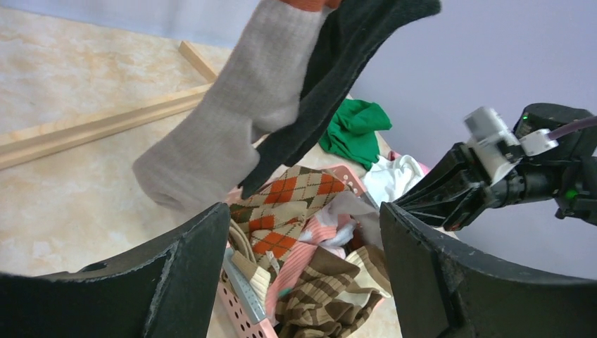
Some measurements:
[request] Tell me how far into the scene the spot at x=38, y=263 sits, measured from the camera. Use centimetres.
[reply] 28.9 cm
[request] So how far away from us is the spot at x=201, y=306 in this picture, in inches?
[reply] 4.3 in
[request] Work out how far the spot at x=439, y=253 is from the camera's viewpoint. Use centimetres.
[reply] 8.4 cm
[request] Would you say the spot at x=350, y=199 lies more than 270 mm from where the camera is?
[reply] yes
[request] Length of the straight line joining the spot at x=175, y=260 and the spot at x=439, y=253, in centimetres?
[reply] 7.5 cm
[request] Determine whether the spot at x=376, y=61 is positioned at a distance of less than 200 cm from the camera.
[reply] yes
